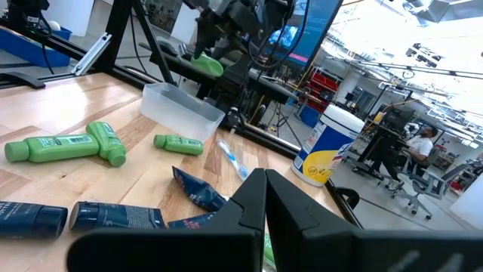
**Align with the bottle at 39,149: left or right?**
left

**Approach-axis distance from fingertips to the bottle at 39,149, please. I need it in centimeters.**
17.8

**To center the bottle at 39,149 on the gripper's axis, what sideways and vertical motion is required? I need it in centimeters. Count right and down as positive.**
-26.1, 6.4

